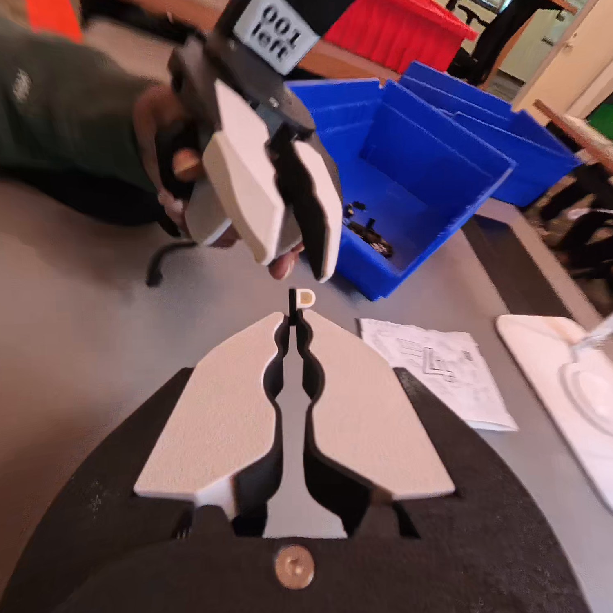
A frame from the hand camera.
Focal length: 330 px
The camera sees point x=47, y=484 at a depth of 15.3 cm.
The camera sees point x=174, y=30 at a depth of 60.5 cm.
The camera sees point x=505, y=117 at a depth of 74.3 cm.
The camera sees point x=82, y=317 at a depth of 21.7 cm.
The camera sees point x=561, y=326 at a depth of 43.7 cm.
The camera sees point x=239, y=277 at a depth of 29.4 cm.
